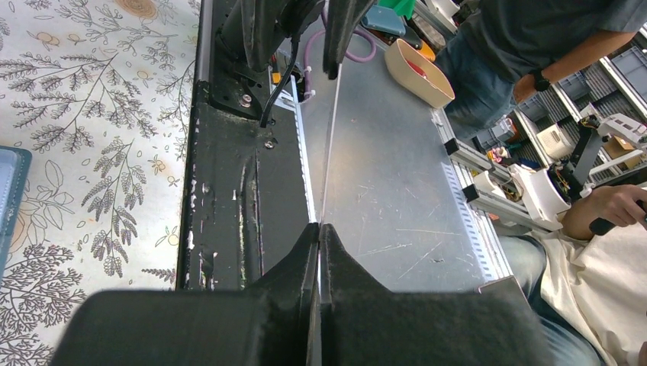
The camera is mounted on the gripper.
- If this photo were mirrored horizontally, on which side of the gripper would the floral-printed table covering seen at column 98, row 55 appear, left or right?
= right
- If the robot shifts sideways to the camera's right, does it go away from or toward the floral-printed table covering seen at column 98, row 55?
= away from
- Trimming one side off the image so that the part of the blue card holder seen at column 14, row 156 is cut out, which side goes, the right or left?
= left
